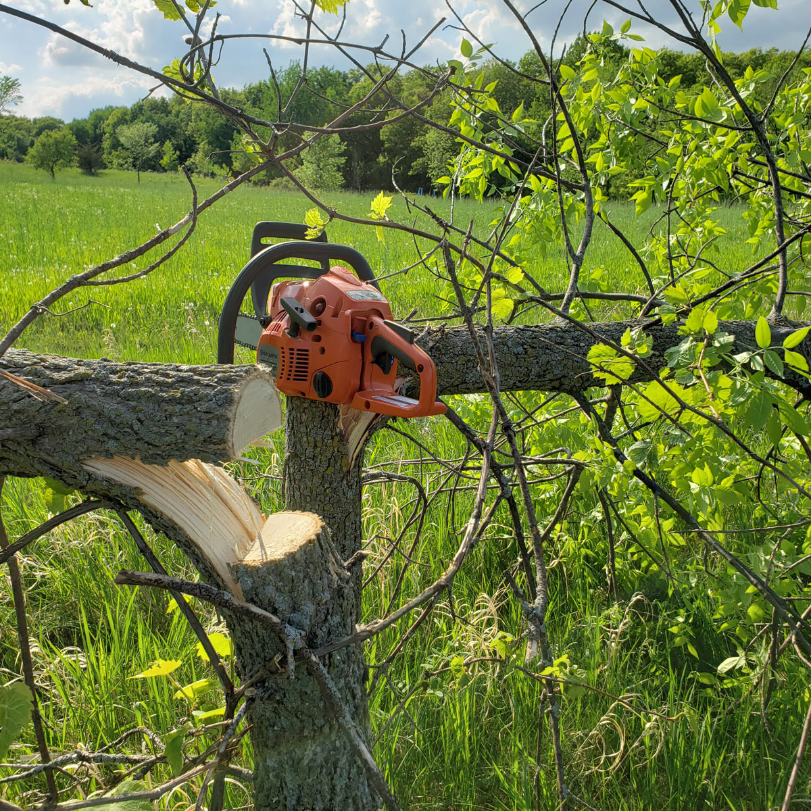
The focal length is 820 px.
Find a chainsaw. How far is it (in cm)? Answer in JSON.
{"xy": [323, 326], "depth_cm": 108.3}
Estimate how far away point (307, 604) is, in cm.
85.0
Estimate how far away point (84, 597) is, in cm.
147.0
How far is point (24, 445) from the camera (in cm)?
83.8
